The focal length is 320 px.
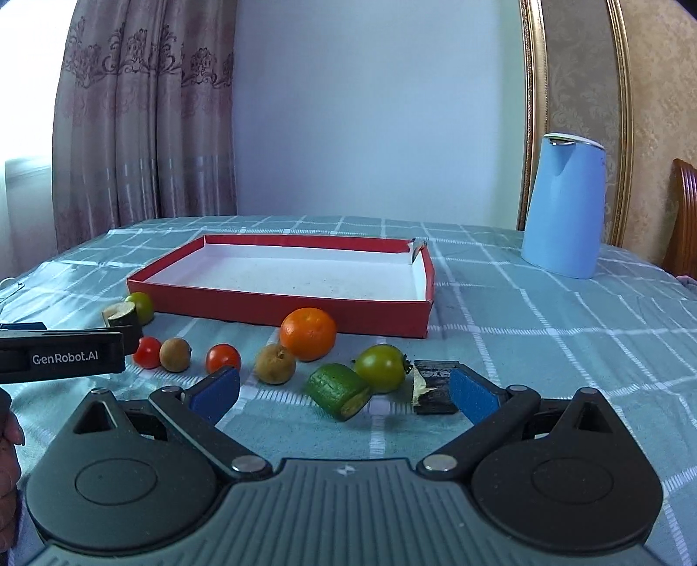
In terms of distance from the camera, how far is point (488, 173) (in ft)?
3.378

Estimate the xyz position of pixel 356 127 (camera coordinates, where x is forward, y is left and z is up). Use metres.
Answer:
(1.144, -0.046, 0.625)

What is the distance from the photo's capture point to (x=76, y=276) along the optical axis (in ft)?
1.299

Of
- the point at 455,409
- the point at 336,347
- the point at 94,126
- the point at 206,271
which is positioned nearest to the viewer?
the point at 455,409

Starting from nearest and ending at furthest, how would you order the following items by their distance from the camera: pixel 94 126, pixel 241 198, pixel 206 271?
pixel 206 271, pixel 94 126, pixel 241 198

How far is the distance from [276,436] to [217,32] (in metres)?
1.626

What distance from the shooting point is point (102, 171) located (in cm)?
80.6

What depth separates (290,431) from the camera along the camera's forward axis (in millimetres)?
180

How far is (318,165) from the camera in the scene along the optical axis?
125.5 cm

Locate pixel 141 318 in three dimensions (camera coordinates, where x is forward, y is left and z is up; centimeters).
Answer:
(27.5, 19.9, -2.8)

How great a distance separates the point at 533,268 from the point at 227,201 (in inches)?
52.84

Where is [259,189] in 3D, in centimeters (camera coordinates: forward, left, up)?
(138.8, 38.4, 45.4)

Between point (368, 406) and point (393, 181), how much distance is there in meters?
1.099

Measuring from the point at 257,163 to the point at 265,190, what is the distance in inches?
5.20

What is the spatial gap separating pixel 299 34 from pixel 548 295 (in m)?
1.367

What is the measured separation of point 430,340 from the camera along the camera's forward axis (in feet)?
0.908

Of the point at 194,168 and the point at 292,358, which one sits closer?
the point at 292,358

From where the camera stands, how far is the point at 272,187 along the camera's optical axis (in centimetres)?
136.2

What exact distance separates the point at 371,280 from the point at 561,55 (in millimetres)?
1069

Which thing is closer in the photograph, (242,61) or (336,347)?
(336,347)

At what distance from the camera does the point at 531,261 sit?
495 millimetres

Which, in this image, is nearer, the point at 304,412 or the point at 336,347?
the point at 304,412

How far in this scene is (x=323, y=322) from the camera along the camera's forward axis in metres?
0.248
